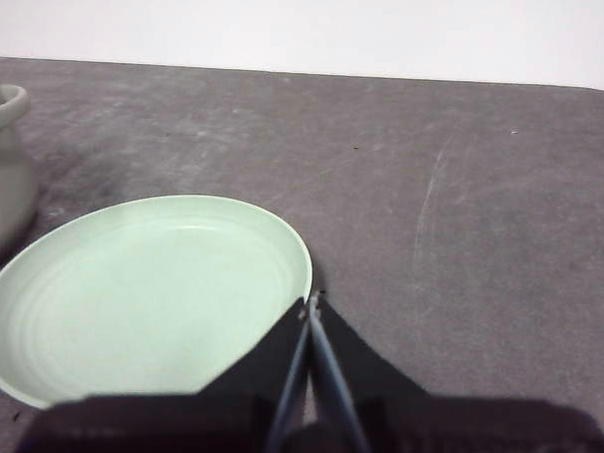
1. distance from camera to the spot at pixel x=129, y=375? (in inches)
10
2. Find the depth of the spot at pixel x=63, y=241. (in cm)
33
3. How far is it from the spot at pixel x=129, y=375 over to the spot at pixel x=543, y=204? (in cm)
37
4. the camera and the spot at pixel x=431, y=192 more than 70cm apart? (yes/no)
No.
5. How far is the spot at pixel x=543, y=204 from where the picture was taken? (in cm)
41
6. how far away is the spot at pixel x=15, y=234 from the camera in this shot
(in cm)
33
